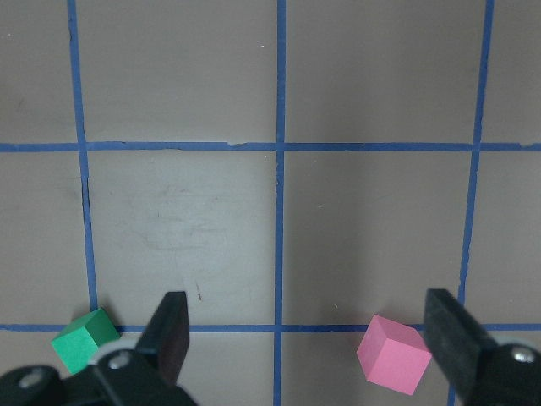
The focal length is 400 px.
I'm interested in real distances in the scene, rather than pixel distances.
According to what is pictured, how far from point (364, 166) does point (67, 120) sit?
36.1 centimetres

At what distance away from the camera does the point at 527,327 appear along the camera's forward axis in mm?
525

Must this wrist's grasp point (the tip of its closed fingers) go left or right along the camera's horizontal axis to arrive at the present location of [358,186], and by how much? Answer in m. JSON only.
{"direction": "right", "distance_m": 0.089}

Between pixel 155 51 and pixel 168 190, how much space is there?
0.536 feet

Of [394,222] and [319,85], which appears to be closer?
[319,85]

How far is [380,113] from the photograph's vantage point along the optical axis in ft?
1.552

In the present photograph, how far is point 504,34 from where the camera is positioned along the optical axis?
459 mm

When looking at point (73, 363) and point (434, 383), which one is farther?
point (434, 383)

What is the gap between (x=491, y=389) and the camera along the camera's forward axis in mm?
80

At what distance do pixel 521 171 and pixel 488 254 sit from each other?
0.365ft

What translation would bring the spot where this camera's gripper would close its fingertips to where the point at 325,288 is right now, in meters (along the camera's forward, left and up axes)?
(0.352, -0.050, -0.073)

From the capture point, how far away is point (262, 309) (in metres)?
0.515

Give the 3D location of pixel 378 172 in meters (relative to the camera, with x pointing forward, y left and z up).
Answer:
(0.486, -0.124, 0.035)

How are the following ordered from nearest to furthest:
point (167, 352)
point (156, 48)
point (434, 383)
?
1. point (167, 352)
2. point (156, 48)
3. point (434, 383)

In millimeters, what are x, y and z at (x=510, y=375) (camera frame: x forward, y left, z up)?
(90, -53, -40)

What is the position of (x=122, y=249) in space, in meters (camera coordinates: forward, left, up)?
(0.498, 0.194, -0.061)

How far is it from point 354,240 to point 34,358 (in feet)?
1.474

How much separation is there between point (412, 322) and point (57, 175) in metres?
0.487

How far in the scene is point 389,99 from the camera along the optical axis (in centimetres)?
47.0

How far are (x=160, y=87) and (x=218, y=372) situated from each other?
37.4cm

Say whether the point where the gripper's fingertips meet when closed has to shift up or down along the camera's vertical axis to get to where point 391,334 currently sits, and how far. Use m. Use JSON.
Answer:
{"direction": "down", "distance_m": 0.121}

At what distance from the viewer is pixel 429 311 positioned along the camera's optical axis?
0.139m

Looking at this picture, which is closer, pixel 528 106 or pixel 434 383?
pixel 528 106

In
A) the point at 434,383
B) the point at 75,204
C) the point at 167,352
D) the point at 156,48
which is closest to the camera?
the point at 167,352

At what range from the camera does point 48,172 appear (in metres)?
0.480

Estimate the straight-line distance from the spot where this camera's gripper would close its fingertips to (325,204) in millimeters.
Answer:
338

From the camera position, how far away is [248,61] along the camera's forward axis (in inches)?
18.12
